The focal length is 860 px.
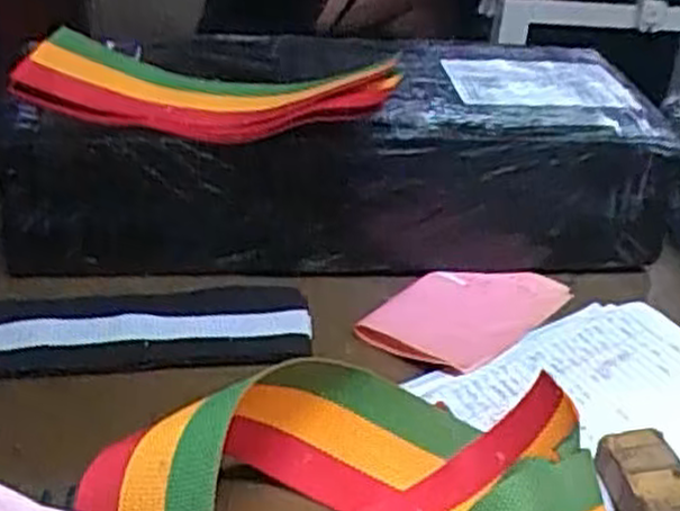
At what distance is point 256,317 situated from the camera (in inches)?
24.52

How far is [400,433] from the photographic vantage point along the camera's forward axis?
1.675ft

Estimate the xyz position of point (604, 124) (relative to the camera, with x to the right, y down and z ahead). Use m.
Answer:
(0.210, -0.104, 0.674)

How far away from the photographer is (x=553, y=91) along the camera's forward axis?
684 mm

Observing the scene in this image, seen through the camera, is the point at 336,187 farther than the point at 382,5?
No

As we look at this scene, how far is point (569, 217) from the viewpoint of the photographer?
26.43 inches

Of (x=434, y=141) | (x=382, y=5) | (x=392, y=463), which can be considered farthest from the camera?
(x=382, y=5)

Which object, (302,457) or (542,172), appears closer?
(302,457)

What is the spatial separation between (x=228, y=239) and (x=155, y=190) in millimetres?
65

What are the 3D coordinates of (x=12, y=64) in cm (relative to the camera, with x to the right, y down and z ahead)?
(-24.0, -14.0, 64.8)

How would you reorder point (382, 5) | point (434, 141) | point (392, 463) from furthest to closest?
point (382, 5) > point (434, 141) > point (392, 463)

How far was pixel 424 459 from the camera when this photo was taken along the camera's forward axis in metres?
0.50

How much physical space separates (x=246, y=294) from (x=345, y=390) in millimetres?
155

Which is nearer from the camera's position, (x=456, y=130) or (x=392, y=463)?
(x=392, y=463)

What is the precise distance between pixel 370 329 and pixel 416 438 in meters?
0.12

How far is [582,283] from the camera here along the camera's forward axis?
70.3cm

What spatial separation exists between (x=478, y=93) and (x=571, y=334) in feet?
0.75

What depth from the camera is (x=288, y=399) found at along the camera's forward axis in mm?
496

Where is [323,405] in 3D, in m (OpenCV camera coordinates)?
(-0.010, 0.087, 0.501)

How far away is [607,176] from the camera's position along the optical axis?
2.131ft

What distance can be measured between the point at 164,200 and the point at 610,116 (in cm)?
35.9

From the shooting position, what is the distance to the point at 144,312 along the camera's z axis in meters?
0.62

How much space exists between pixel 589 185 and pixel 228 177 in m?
0.27
